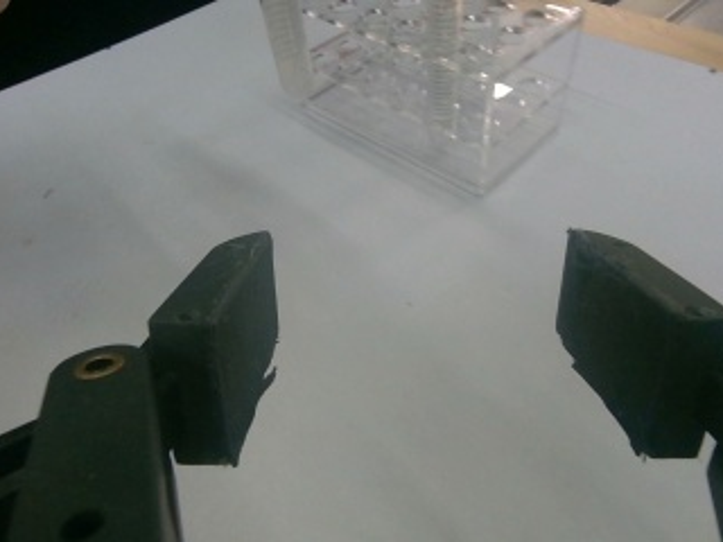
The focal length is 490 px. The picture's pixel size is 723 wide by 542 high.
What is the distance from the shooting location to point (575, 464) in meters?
0.17

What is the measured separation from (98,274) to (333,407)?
147mm

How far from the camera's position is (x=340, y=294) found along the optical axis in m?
0.24

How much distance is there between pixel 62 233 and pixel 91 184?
4.2 cm

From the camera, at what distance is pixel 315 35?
30.5 cm

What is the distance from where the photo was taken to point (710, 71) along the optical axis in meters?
0.33

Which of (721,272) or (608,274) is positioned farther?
(721,272)

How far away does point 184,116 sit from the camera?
34.7 cm

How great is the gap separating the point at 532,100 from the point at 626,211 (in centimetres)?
7.8

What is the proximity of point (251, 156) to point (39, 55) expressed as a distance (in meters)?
0.32

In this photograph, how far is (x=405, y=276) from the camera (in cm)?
23.9

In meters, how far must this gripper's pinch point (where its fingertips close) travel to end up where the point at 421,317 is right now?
0.11

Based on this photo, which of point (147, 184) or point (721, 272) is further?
point (147, 184)

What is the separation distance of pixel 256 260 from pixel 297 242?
0.17 meters

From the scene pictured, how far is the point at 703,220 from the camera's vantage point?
243 millimetres

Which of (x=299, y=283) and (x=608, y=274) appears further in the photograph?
(x=299, y=283)

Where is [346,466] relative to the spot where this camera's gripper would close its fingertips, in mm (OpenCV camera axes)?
(-19, 67, 72)

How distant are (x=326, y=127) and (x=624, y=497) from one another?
0.26 meters

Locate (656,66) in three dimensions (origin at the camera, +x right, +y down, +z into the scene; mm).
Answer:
(207, -144, 333)

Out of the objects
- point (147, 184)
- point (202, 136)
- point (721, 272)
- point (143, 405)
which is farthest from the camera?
point (202, 136)

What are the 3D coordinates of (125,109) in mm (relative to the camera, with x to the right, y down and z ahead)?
(-169, -116, 359)

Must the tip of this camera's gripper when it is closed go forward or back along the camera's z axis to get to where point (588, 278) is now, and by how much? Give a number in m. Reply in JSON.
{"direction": "back", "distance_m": 0.021}

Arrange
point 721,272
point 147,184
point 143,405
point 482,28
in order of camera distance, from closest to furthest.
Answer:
point 143,405 < point 721,272 < point 482,28 < point 147,184

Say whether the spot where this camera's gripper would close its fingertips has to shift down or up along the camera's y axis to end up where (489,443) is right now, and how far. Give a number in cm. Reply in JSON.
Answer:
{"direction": "down", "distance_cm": 5.9}

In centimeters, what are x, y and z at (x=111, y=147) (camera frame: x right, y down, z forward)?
(-16.3, -8.1, 32.9)

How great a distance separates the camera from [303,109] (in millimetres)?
340

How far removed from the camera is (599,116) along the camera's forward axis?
30.5 centimetres
